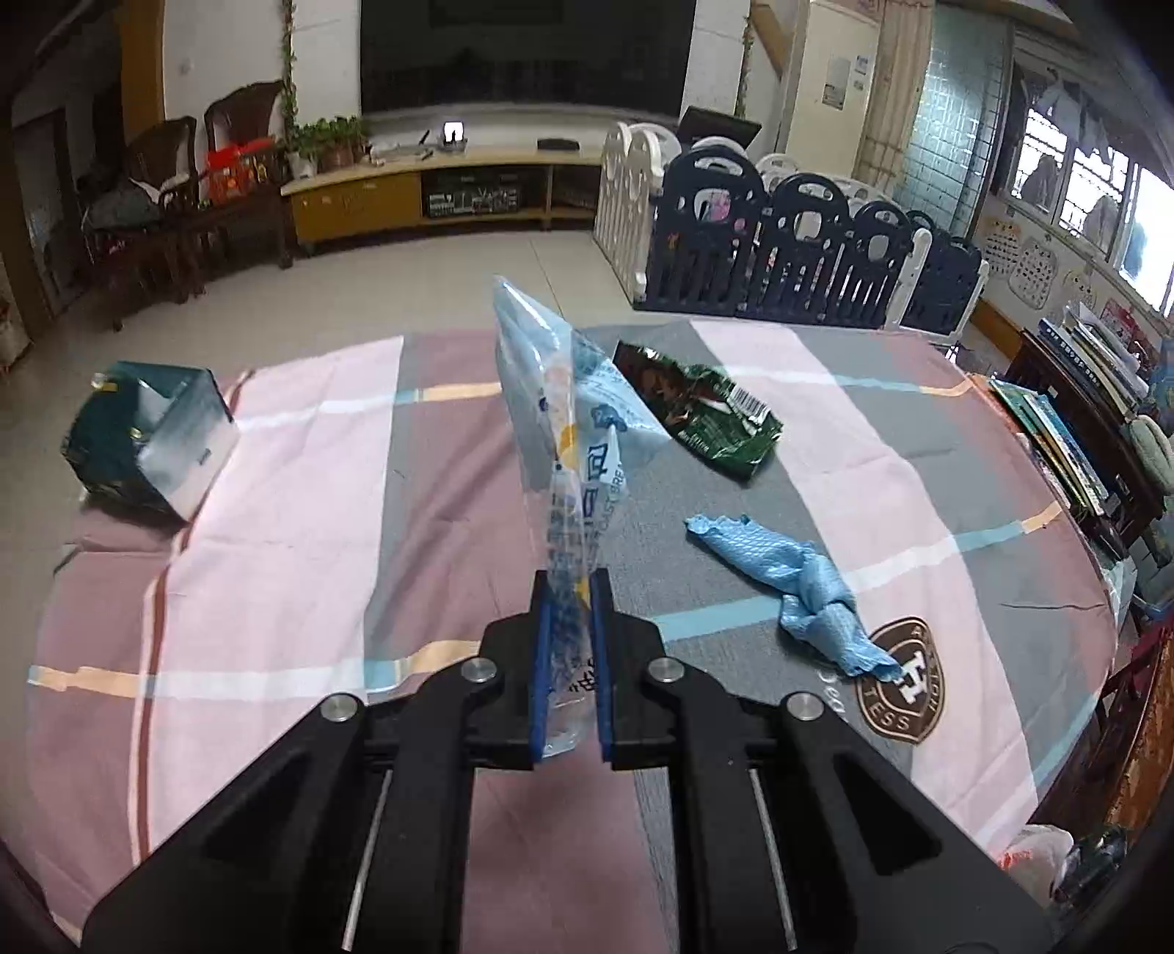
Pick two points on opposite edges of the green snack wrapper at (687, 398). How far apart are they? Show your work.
Real size ≈ 13.0 cm
Edges: (616, 345), (769, 459)
Apparent size = √((769 - 616)² + (459 - 345)²) = 191 px
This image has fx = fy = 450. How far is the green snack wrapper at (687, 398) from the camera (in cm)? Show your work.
Distance from the camera = focal length · real size / apparent size = 450 · 13.0 / 191 = 30.6 cm
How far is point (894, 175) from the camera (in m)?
1.663
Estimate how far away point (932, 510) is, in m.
0.273
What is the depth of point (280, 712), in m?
0.159
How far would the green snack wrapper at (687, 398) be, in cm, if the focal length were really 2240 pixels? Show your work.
Distance from the camera = focal length · real size / apparent size = 2240 · 13.0 / 191 = 152.5 cm
